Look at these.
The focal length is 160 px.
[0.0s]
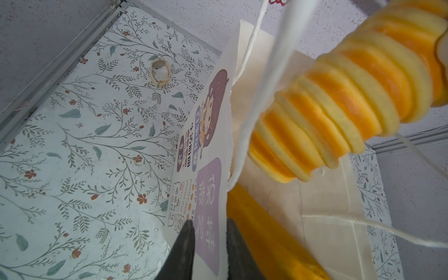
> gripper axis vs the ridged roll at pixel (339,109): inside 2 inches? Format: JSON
{"value": false}
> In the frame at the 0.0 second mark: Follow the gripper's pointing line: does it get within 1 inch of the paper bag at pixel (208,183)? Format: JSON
{"value": true}
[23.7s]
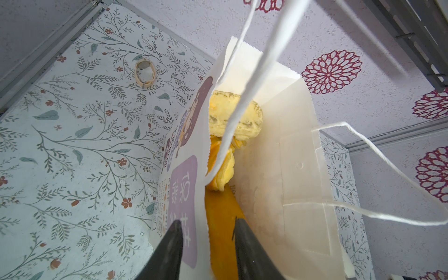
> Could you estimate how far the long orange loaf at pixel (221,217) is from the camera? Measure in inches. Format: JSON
{"value_in": 7.3}
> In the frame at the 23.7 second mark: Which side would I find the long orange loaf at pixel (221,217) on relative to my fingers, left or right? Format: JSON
{"value": "right"}
